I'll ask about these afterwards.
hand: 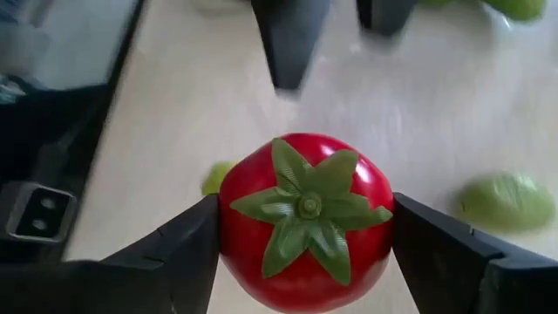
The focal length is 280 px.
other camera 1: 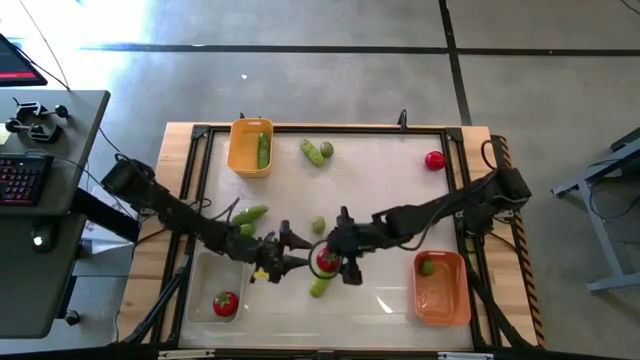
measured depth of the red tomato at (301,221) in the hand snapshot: 92 millimeters
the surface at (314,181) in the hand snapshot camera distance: 94 millimeters
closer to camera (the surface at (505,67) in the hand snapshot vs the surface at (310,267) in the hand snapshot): The surface at (310,267) in the hand snapshot
